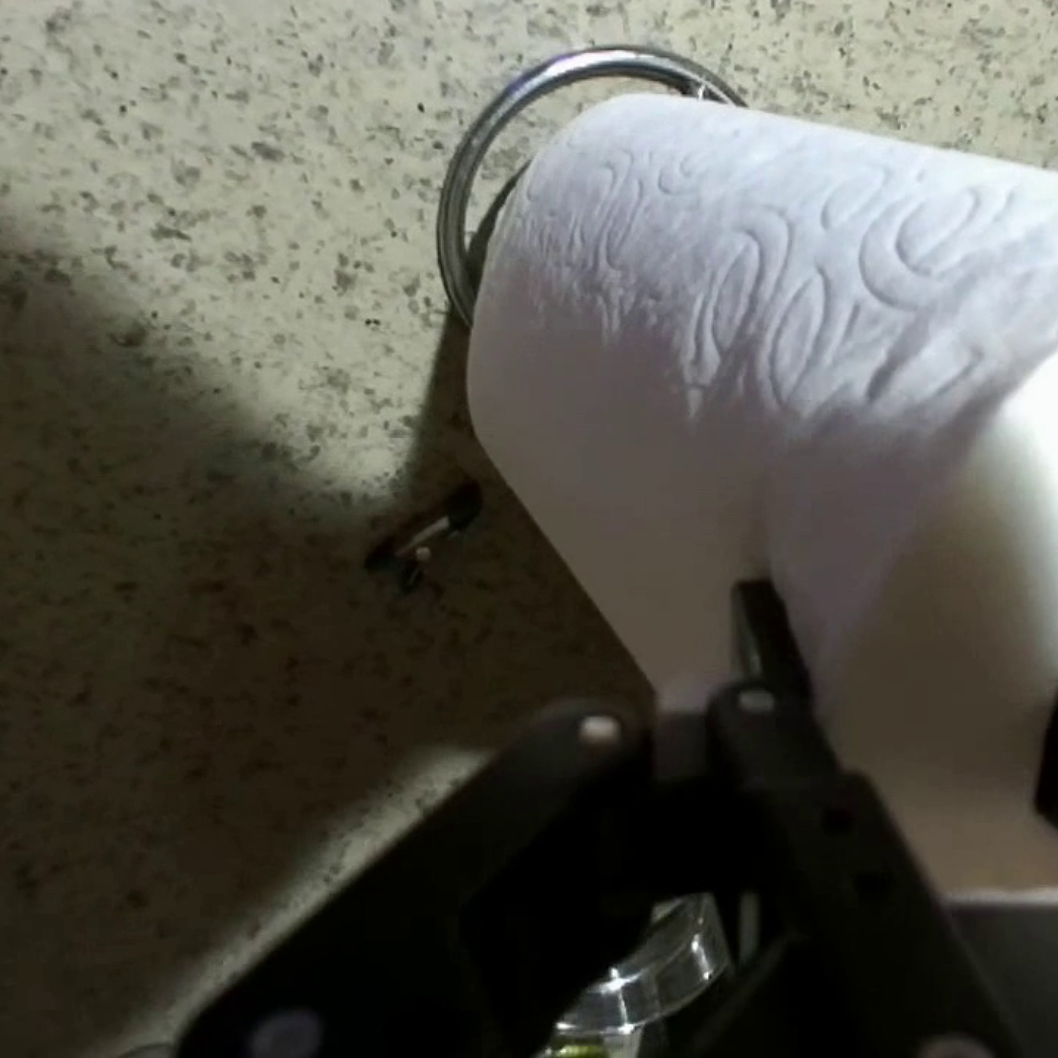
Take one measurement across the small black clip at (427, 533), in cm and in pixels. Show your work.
Physical size ≈ 5.3 cm
Edge pixels: (390, 570), (478, 483)
Apparent size = √((478 - 390)² + (570 - 483)²) = 124 px
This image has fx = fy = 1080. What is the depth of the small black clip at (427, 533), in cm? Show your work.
Depth = focal length · physical size / apparent size = 1080 · 5.3 / 124 = 46.2 cm
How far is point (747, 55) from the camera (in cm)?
40.5
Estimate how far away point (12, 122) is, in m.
0.351
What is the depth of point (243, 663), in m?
0.456
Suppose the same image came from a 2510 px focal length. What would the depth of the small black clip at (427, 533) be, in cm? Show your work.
Depth = focal length · physical size / apparent size = 2510 · 5.3 / 124 = 107.3 cm
